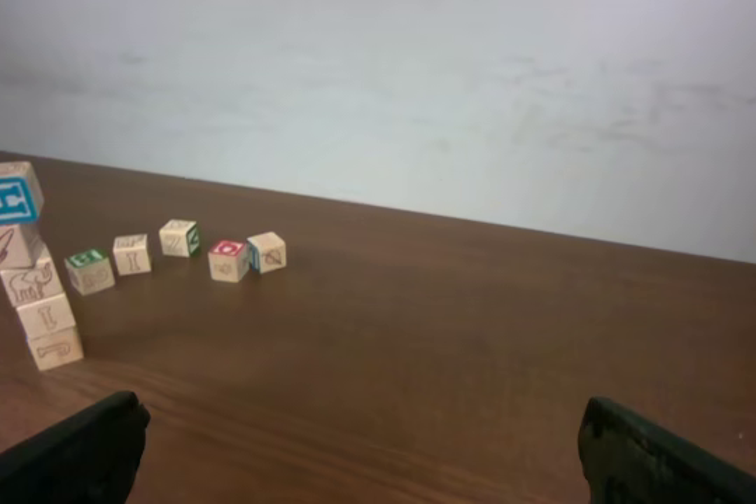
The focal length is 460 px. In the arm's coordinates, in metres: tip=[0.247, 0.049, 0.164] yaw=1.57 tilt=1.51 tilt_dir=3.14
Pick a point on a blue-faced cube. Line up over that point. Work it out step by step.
Blue-faced cube: at (2, 192)
Spot straight below the gripper: below the picture
Error right in the picture ≈ -0.221 m
Error up in the picture ≈ 0.192 m
Picture right, in the arm's axes = (cos(yaw), sin(yaw)) = (cos(1.57), sin(1.57)) = (0.001, 1.000)
Picture up, in the arm's axes = (-sin(yaw), cos(yaw)) = (-1.000, 0.001)
Move = error right * picture right + error up * picture up = -0.221 * (0.001, 1.000) + 0.192 * (-1.000, 0.001) = (-0.192, -0.221) m
Target = tip + move = (0.247, 0.049) + (-0.192, -0.221) = (0.055, -0.172) m
Length of the move = sqrt((-0.192)^2 + (-0.221)^2) = 0.293 m
Lined up before the move (within 0.02 m)? 0.293 >= 0.02, so no
